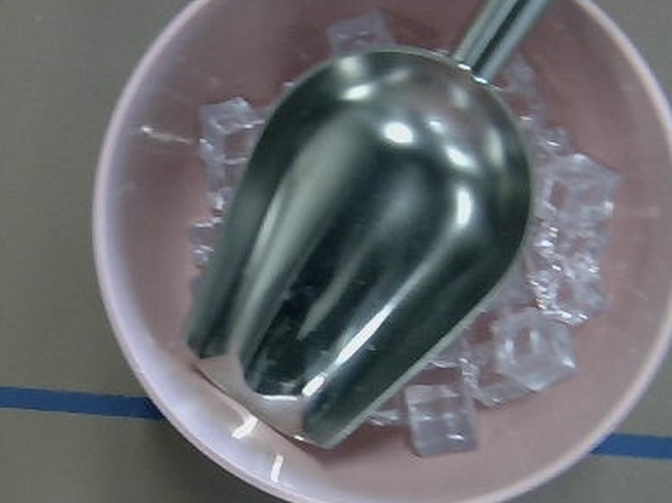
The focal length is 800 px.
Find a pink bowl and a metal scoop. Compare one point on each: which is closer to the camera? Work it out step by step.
Pink bowl: pixel (247, 35), depth ≈ 31.0 cm
Metal scoop: pixel (375, 222), depth ≈ 27.9 cm
Comparison: 27.9 < 31.0
Closer to the camera: metal scoop
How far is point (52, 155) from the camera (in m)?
0.386
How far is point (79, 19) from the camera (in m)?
0.387
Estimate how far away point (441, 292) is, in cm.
27.8
